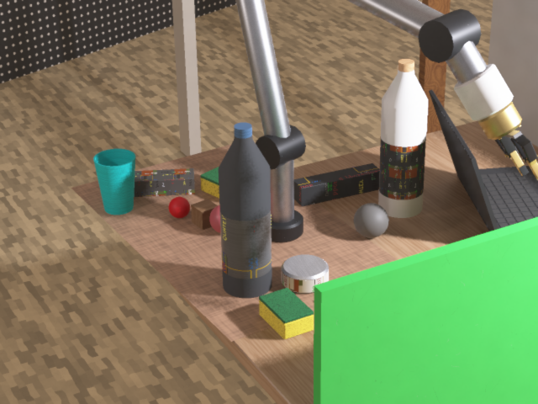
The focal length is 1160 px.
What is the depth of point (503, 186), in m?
2.377
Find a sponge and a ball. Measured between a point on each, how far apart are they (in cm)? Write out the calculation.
Sponge: at (286, 313), depth ≈ 192.5 cm
Ball: at (371, 220), depth ≈ 217.9 cm
Difference in the image plane ≈ 22.1 cm
Depth difference = 217.9 − 192.5 = 25.4 cm
Distance = √(difference in the image plane² + depth difference²) = √(22.1² + 25.4²) = 33.7 cm
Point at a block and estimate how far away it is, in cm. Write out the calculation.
Pixel: (202, 213)
Opposite edges: (198, 225), (205, 199)
Span in the image = √((205 − 198)² + (225 − 199)²) = 27 px
Physical span ≈ 5.4 cm
Depth = focal length × physical span / span in the image = 1160 × 5.4 / 27 = 232.0 cm
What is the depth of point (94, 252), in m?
3.782
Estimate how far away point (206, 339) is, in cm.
333.0
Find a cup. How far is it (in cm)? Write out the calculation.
Pixel: (116, 179)
Opposite edges: (114, 149), (114, 214)
Span in the image = 214 − 149 = 65 px
Physical span ≈ 13.1 cm
Depth = focal length × physical span / span in the image = 1160 × 13.1 / 65 = 233.8 cm
